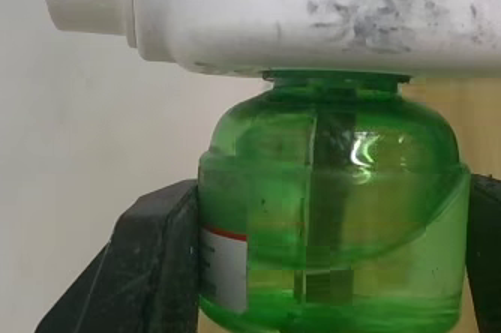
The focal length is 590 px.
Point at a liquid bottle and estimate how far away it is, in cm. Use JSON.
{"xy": [330, 218], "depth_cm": 7.9}
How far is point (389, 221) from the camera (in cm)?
8.0
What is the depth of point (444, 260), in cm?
8.4
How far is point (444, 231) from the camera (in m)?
0.083
